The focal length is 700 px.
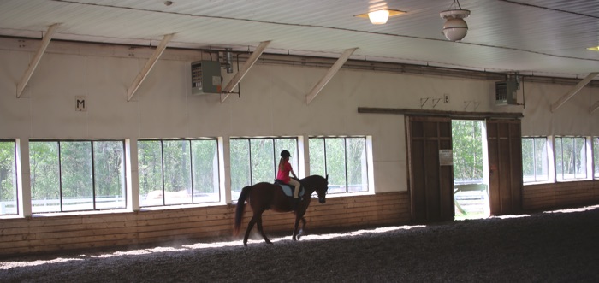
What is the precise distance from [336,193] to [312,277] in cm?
718

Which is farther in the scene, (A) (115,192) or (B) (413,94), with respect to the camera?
(B) (413,94)

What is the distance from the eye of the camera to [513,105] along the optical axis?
19.0m

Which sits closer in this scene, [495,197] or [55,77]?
[55,77]

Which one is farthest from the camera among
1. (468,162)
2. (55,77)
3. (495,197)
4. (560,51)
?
(468,162)

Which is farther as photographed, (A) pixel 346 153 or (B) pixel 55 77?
(A) pixel 346 153

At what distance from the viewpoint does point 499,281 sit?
7398 millimetres

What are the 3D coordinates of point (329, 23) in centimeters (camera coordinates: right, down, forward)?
(46, -184, 1093)

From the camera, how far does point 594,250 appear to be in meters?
9.77

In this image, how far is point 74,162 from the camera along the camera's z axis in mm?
11969

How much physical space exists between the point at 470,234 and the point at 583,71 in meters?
8.55

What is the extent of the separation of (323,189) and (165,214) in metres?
2.94

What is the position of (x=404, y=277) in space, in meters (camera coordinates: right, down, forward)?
(1.17, 1.52, 7.84)

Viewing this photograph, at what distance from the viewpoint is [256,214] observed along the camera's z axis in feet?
38.8

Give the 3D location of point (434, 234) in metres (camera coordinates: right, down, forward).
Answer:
(2.39, 1.65, 12.44)

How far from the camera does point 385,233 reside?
13.2 meters

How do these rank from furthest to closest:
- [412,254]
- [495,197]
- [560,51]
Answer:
[495,197], [560,51], [412,254]

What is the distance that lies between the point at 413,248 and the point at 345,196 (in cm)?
477

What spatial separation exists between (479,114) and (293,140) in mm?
5972

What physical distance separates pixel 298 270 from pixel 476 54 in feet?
26.0

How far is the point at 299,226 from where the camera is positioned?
14.5 m

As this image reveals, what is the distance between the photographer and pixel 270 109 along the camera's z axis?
14.1 m

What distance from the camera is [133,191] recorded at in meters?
12.4
